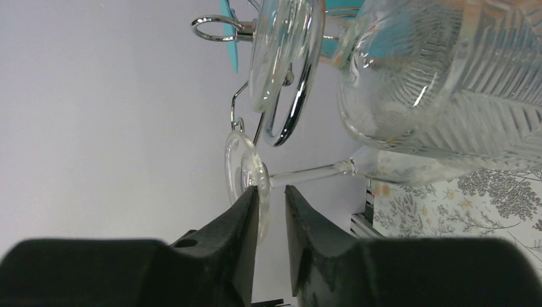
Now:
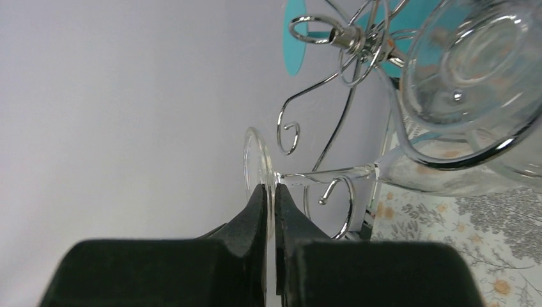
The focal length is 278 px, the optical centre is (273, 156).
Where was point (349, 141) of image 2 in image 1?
[339, 125]
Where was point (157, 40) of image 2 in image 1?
[133, 58]
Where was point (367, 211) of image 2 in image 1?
[367, 191]
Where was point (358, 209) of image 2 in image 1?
[359, 190]
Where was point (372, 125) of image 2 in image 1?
hidden
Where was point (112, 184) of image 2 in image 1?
[116, 201]
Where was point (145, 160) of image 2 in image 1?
[142, 173]
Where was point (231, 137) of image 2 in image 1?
[220, 139]
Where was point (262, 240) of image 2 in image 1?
on the gripper
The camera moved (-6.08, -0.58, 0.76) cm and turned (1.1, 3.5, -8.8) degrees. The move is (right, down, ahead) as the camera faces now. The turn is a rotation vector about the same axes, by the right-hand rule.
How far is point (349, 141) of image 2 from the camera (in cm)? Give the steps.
In image 1: (339, 125)
Lens distortion: small
Without the rotation = (339, 125) rotated by (-1.1, -3.5, 8.8) degrees = (325, 140)
Shift in x = 325 - 349 = -24 px
Pixels from centre = 325 - 273 = 52 px
Depth = (focal length * move right - pixels from centre * move ahead) / shift = (278 * (-6.08) - 52 * 0.76) / (-24) = (-1690.24 - 39.52) / (-24) = -1729.76 / (-24) = 72.1 cm
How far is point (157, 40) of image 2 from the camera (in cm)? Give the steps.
In image 1: (133, 58)
Lens distortion: small
Without the rotation = (133, 58) rotated by (-1.1, -3.5, 8.8) degrees = (129, 39)
Shift in x = 129 - 157 = -28 px
Pixels from centre = 129 - 273 = -144 px
Depth = (focal length * move right - pixels from centre * move ahead) / shift = (278 * (-6.08) - (-144) * 0.76) / (-28) = (-1690.24 - (-109.44)) / (-28) = -1580.8 / (-28) = 56.5 cm
